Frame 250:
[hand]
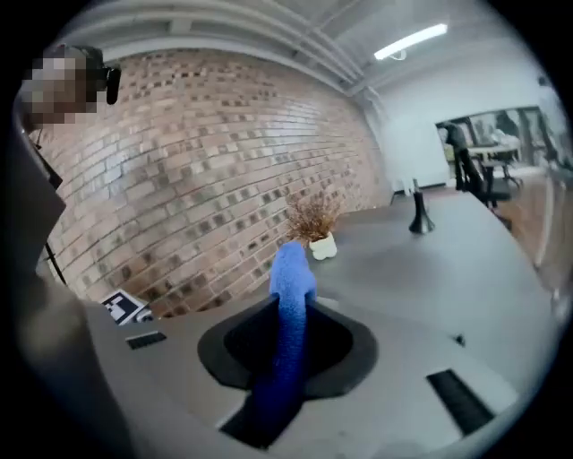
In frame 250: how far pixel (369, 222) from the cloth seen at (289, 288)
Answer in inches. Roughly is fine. 26 in
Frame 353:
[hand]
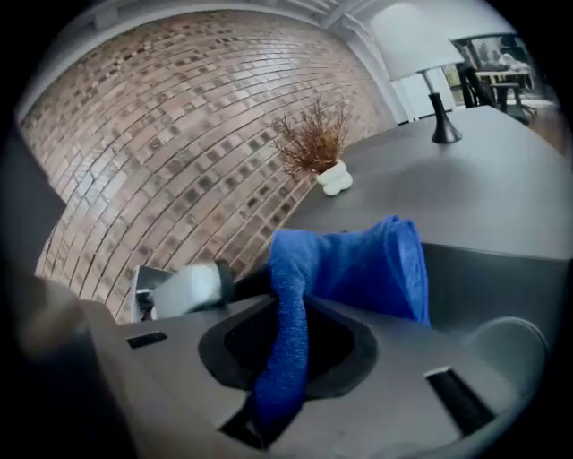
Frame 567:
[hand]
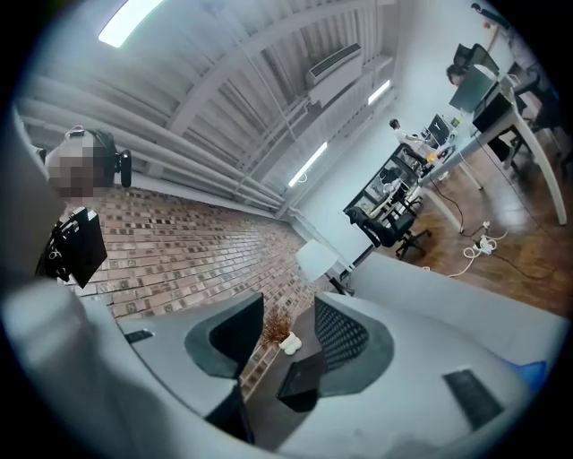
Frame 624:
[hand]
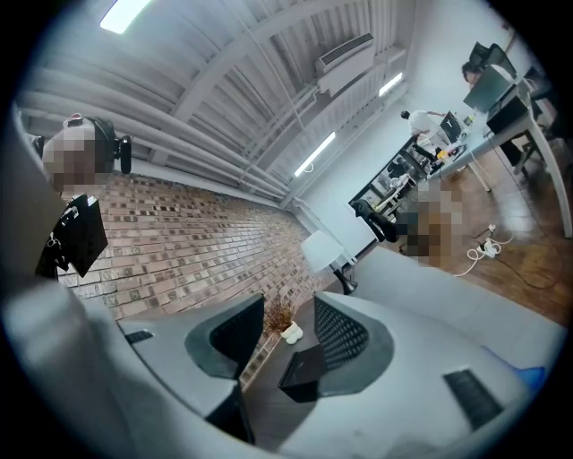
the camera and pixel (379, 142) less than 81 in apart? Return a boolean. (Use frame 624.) false
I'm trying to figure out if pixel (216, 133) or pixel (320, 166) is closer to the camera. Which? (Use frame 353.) pixel (320, 166)
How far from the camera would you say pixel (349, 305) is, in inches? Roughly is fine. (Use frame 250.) 11 in
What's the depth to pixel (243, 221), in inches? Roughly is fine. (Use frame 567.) 79 in
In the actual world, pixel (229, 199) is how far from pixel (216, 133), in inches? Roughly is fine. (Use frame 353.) 11 in
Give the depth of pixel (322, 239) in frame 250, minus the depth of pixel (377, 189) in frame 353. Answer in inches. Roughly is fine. 7 in
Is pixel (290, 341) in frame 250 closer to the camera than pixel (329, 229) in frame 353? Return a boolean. true
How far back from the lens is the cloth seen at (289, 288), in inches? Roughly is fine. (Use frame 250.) 4 in
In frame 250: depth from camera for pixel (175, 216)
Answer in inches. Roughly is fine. 17 in
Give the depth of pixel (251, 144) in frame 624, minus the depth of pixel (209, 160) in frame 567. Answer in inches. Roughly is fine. 25 in
